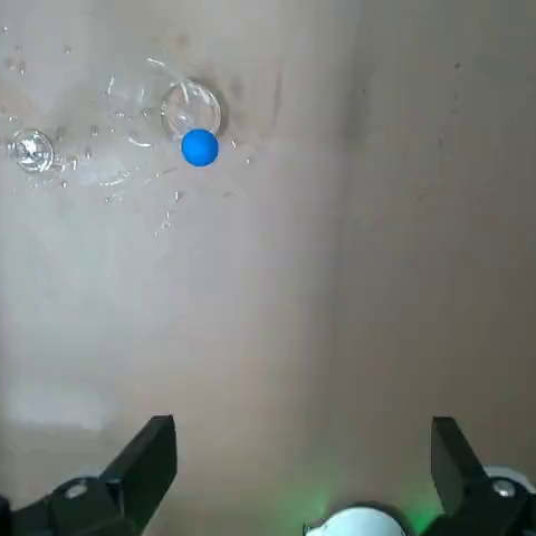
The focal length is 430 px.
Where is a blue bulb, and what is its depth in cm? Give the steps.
Location: (199, 145)
Opposite edges: (181, 147), (218, 147)
Span in the image = 218 − 181 = 37 px
Physical span ≈ 3.3 cm
Distance = focal length × physical span / span in the image = 430 × 3.3 / 37 = 38.4 cm
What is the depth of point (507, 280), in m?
0.604
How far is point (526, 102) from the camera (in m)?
0.549
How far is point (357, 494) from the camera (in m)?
0.698
